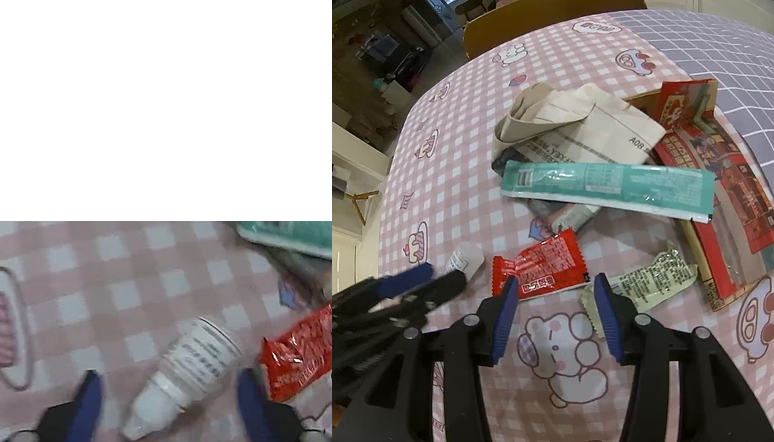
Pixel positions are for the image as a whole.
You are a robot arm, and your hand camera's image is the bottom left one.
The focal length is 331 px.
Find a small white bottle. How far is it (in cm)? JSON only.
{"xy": [189, 376], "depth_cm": 13.3}
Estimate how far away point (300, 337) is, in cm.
15.3
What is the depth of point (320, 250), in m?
0.17
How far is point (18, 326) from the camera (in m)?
0.13
